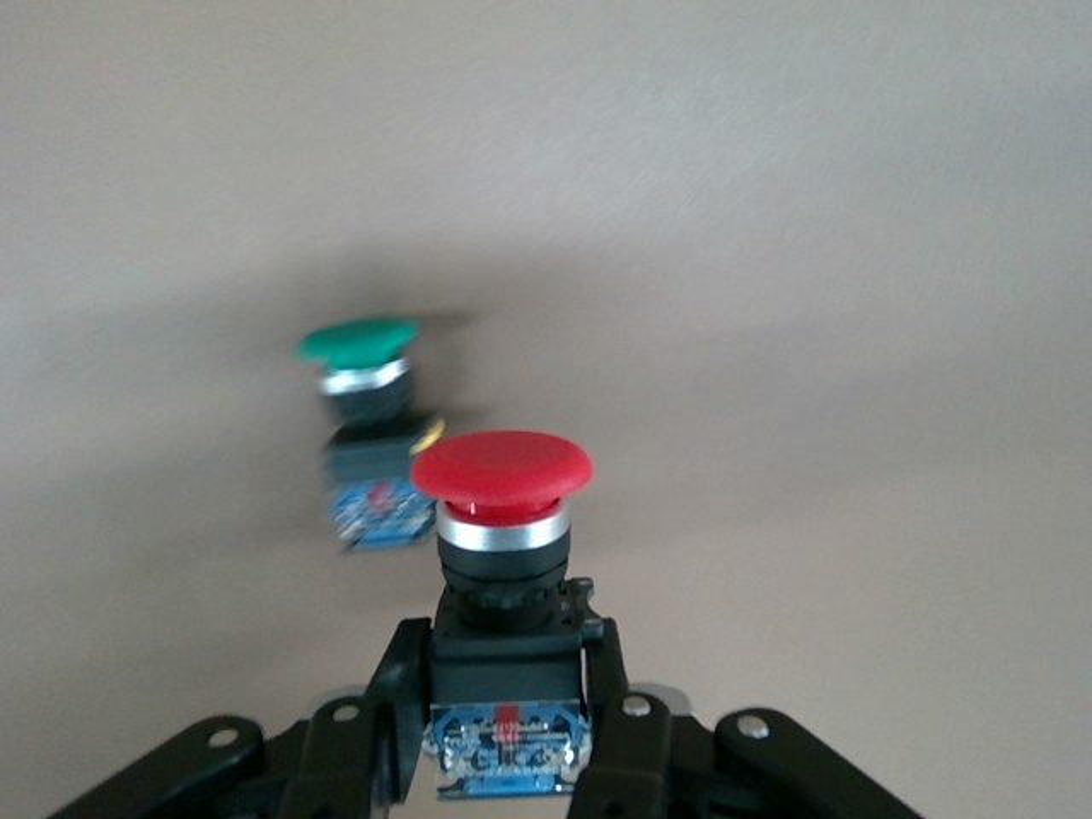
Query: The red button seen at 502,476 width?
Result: 1.6 inches
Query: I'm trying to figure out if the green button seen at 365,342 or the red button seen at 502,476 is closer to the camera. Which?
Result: the red button
